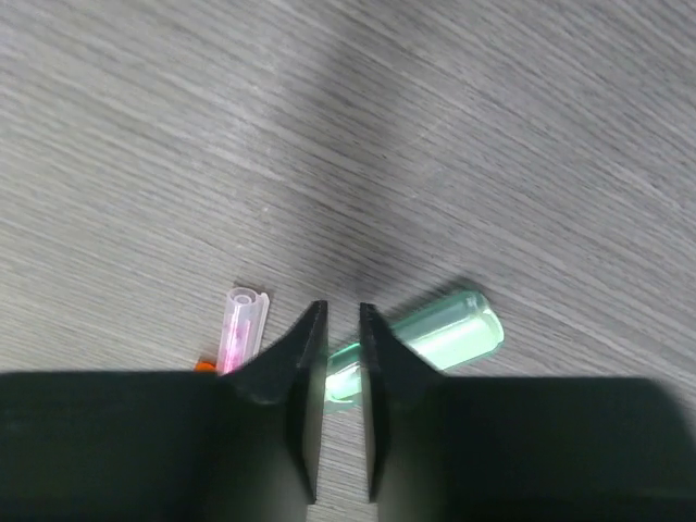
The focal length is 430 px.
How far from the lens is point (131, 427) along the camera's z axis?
0.105 ft

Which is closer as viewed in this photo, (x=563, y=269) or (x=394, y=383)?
(x=394, y=383)

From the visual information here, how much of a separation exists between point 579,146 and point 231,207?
11.3cm

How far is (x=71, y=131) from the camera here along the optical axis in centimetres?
12.7

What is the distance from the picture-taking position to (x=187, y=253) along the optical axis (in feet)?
0.484

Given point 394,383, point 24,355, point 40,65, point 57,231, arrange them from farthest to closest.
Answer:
point 24,355 → point 57,231 → point 40,65 → point 394,383

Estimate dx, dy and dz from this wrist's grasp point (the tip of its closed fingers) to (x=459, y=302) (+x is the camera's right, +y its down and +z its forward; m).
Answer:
(0.043, -0.002, 0.006)

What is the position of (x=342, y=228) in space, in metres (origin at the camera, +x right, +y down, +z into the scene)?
(-0.003, -0.011, 0.145)

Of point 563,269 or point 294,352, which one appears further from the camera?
point 563,269

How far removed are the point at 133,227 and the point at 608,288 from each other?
0.172m

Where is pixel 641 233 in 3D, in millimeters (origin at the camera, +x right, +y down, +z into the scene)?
(102, -10, 148)

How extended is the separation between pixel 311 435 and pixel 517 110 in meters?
0.108

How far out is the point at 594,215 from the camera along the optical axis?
144 mm

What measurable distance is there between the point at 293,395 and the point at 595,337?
14.7 cm

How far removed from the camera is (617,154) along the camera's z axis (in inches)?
5.30

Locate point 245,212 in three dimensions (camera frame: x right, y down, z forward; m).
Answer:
(-0.035, -0.016, 0.141)

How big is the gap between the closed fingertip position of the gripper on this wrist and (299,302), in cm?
1.8

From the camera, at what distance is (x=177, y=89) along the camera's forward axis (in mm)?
123

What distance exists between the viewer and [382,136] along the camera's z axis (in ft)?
0.427

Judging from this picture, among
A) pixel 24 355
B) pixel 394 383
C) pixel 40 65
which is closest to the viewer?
pixel 394 383

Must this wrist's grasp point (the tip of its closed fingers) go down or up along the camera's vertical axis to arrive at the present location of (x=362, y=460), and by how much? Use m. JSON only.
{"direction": "down", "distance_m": 0.077}

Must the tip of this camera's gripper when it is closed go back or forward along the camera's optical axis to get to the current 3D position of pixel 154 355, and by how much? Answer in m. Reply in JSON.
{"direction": "forward", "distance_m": 0.019}

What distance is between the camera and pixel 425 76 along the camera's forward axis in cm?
12.3

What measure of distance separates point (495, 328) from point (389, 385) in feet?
0.317

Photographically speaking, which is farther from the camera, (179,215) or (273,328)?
(273,328)

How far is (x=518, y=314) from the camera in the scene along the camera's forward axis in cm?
16.3

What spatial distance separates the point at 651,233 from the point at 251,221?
13.9 cm
